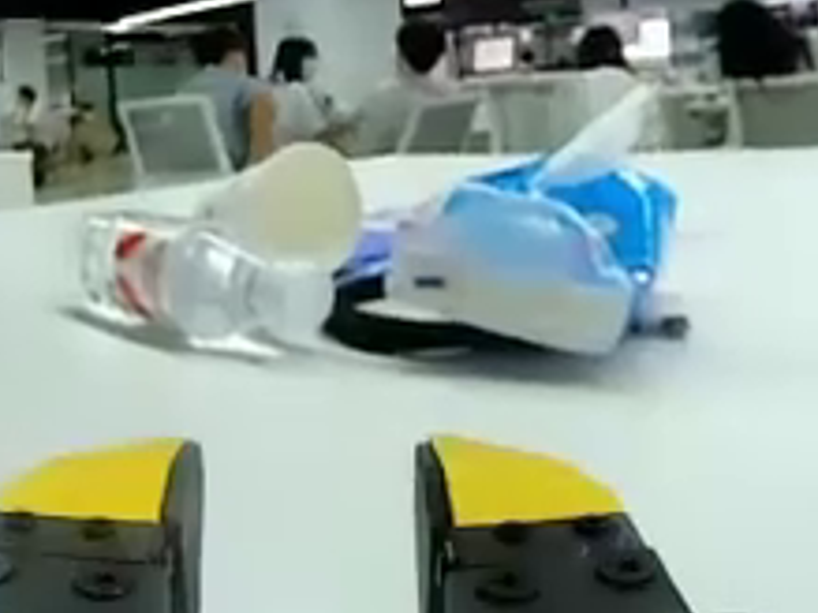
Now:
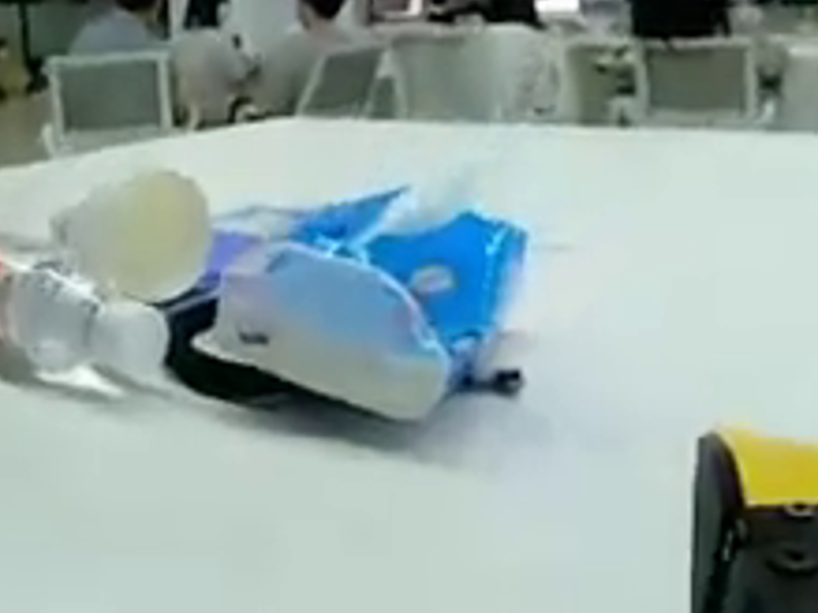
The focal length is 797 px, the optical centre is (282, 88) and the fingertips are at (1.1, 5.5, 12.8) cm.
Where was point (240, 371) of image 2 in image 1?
[404, 327]
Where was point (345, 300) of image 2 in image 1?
[525, 234]
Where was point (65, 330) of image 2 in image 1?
[223, 295]
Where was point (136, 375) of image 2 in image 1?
[294, 338]
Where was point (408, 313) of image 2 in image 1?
[589, 242]
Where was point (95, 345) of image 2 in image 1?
[257, 306]
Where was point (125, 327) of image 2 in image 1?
[290, 284]
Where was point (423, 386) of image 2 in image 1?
[606, 317]
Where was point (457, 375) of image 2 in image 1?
[630, 316]
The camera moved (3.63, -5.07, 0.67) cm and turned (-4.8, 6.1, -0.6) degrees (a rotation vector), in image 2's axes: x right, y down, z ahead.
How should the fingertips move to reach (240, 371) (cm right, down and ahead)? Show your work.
Match in image 1: (404, 327)
Lens distortion: small
Corrected for the turn = (404, 327) rotated by (4.8, -6.1, 0.6) degrees = (314, 255)
Shift in y = 255 - 371 = -116 px
Pixels from centre = 255 - 88 = 167 px
Depth = (focal length * move down - pixels from centre * move ahead) / shift = (797 * (-5.07) - 167 * 0.67) / (-116) = (-4040.79 - 111.89) / (-116) = -4152.68 / (-116) = 35.8 cm
Right of the camera: about -1.9 cm
Down from the camera: about 13.3 cm
From the fingertips = (right, down, depth) - fingertips = (-1.9, 13.3, 35.8) - (1.1, 5.5, 12.8) = (-3.0, 7.8, 23.0) cm
Would the fingertips close on that exact spot? no
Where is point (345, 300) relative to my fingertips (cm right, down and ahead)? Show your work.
Match in image 1: (525, 234)
Lens distortion: small
Corrected for the turn = (525, 234) rotated by (4.8, -6.1, 0.6) degrees = (431, 165)
Shift in y = 165 - 300 = -135 px
Pixels from centre = 165 - 88 = 77 px
Depth = (focal length * move down - pixels from centre * move ahead) / shift = (797 * (-5.07) - 77 * 0.67) / (-135) = (-4040.79 - 51.59) / (-135) = -4092.38 / (-135) = 30.3 cm
Right of the camera: about 2.5 cm
Down from the camera: about 8.3 cm
From the fingertips = (right, down, depth) - fingertips = (2.5, 8.3, 30.3) - (1.1, 5.5, 12.8) = (1.4, 2.8, 17.5) cm
Would the fingertips close on that exact spot? no
